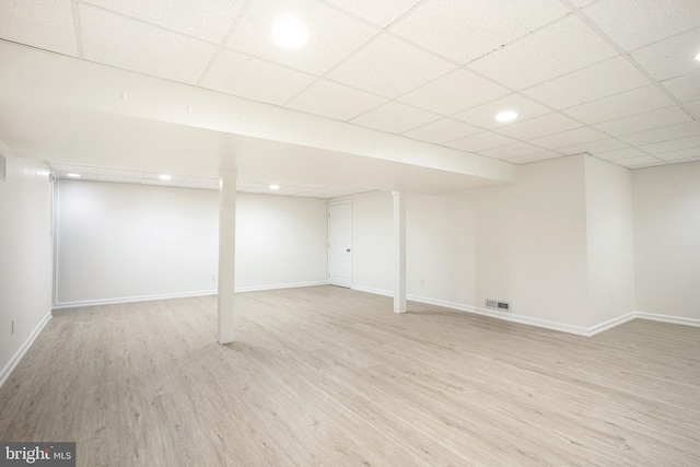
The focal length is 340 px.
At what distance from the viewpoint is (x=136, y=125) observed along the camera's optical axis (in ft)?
8.48

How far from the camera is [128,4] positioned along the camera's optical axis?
1731 millimetres

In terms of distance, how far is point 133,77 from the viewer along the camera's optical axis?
7.94 ft

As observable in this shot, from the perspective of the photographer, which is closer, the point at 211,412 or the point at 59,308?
the point at 211,412

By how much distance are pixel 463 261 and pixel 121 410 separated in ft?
17.5

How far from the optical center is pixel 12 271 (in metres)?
3.46

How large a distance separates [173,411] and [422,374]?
222 centimetres

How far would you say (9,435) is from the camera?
2256 millimetres

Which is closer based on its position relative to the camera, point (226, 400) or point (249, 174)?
point (226, 400)

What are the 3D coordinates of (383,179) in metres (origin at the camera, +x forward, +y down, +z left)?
(5.01, -0.80, -0.50)

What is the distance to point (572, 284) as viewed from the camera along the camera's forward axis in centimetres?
476

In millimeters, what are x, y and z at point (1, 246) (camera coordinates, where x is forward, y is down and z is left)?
(3137, 123, 3257)

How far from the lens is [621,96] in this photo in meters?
2.88

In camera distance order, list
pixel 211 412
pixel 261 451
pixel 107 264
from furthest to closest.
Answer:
pixel 107 264 > pixel 211 412 > pixel 261 451

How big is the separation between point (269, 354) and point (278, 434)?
5.46 ft

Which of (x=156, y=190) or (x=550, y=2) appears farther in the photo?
(x=156, y=190)

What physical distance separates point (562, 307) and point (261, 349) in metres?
4.24

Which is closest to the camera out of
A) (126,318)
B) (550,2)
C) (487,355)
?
(550,2)

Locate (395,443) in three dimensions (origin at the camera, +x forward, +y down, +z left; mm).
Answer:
(2201, 1378, -298)

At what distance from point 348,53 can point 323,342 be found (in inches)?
133

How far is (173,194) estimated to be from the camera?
741cm

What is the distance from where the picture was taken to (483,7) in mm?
1776

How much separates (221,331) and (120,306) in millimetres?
3584
